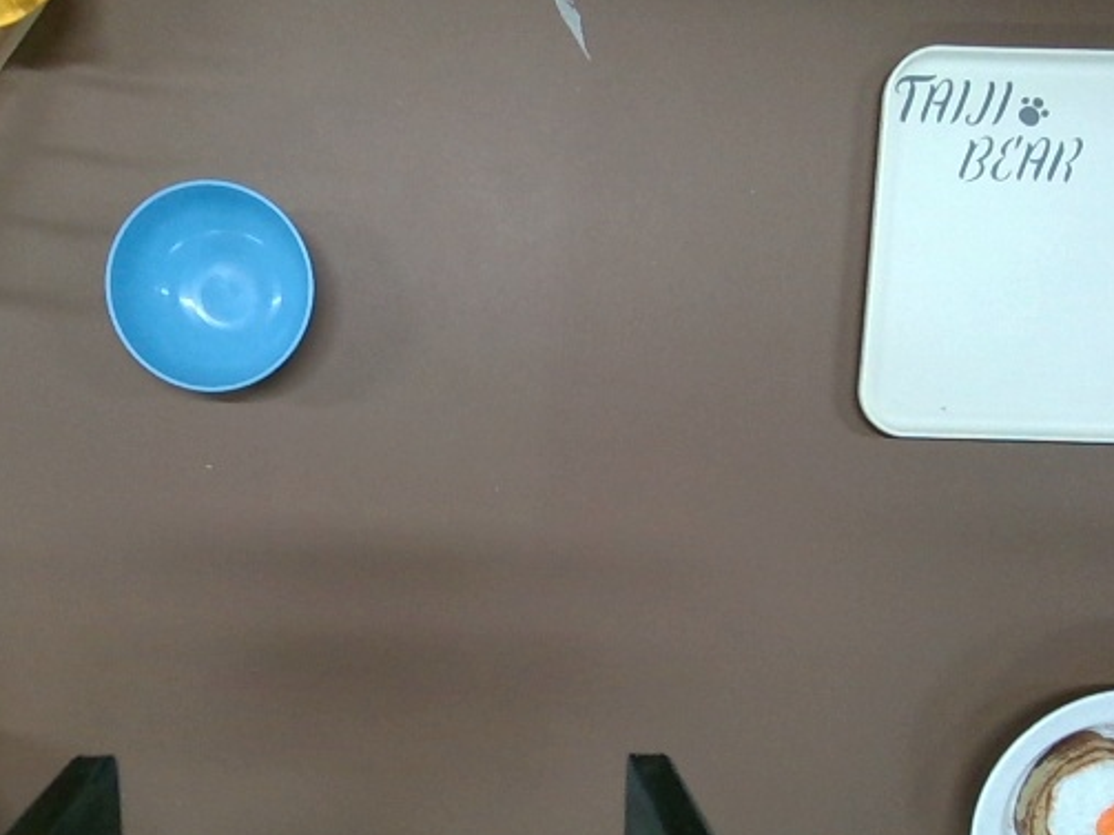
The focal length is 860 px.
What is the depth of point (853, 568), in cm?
62.4
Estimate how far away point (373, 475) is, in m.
0.62
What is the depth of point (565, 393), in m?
0.61
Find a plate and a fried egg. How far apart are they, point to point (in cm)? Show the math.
Plate: pixel (995, 337), depth ≈ 60.3 cm
Fried egg: pixel (1090, 820), depth ≈ 60.9 cm
Gap in the image plane ≈ 35.2 cm
Depth gap = 60.9 − 60.3 = 0.6 cm
Distance = √(gap in the image plane² + depth gap²) = √(35.2² + 0.6²) = 35.2 cm
